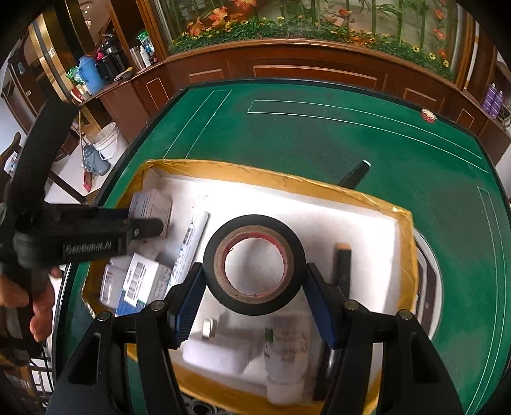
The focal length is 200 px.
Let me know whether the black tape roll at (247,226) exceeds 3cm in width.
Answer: Yes
